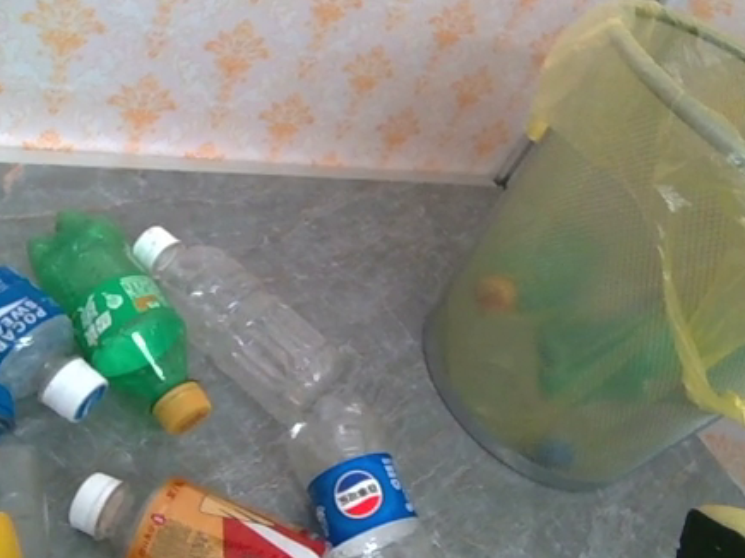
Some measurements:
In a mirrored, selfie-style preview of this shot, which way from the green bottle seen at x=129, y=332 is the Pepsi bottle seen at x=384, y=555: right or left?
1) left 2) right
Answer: 1)
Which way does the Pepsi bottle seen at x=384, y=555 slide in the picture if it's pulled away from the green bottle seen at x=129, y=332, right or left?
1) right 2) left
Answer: 1)
